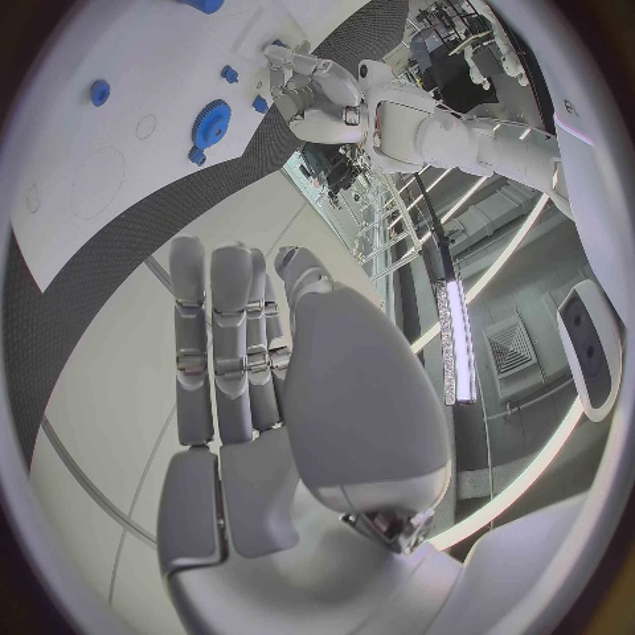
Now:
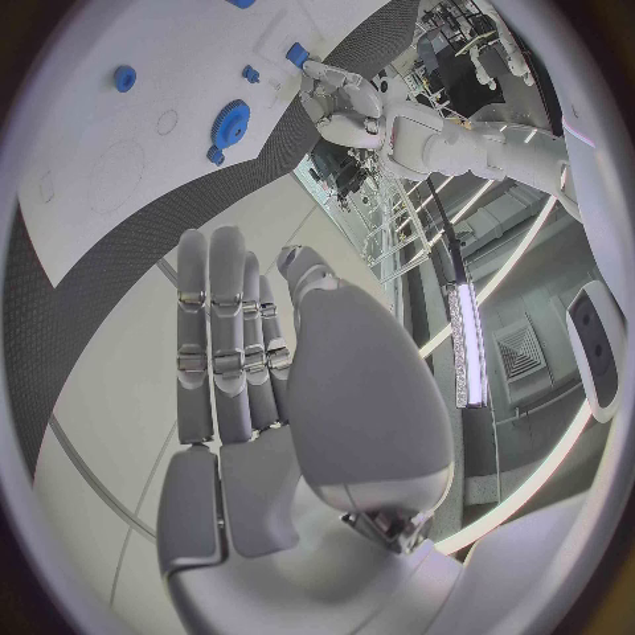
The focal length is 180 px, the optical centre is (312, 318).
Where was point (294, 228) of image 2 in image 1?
[284, 225]
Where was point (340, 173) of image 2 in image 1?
[331, 171]
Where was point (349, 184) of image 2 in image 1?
[341, 181]
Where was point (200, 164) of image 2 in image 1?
[181, 165]
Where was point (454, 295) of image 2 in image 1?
[442, 292]
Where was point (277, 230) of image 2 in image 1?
[266, 228]
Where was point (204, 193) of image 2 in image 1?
[188, 193]
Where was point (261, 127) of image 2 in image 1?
[244, 126]
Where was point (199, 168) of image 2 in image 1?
[180, 169]
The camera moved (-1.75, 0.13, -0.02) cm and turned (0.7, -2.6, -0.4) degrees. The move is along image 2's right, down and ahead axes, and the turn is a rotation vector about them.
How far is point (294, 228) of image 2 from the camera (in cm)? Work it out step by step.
In image 1: (284, 225)
Lens distortion: too large to triangulate
Depth by eye ≈ 140.1 cm
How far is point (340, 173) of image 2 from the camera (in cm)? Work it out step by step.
In image 1: (331, 171)
Lens distortion: too large to triangulate
Depth by eye ≈ 188.9 cm
